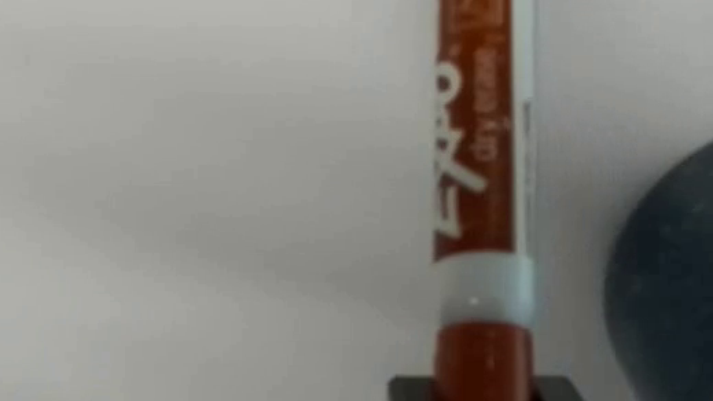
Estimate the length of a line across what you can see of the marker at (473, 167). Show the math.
Real size ~ 1.5 cm
Opposite edges: (436, 167), (532, 167)
Size in the image = 532 - 436 = 96 px
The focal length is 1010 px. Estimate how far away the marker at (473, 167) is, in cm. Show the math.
Depth = focal length * real size / size in the image = 1010 * 1.5 / 96 = 15.8 cm
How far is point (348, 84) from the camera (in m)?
0.260
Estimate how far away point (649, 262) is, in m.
0.255
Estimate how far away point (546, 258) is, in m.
0.283
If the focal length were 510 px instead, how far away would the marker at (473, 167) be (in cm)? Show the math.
Depth = focal length * real size / size in the image = 510 * 1.5 / 96 = 8.0 cm
